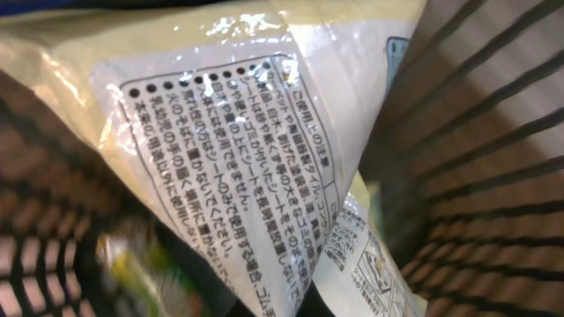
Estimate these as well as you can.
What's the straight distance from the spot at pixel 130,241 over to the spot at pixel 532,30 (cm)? 34.3 cm
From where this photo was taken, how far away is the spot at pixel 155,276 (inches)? 9.3 in
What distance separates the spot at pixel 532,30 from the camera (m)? 0.194 m
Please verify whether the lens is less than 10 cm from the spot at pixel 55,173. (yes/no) no
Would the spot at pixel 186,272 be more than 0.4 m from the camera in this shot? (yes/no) no
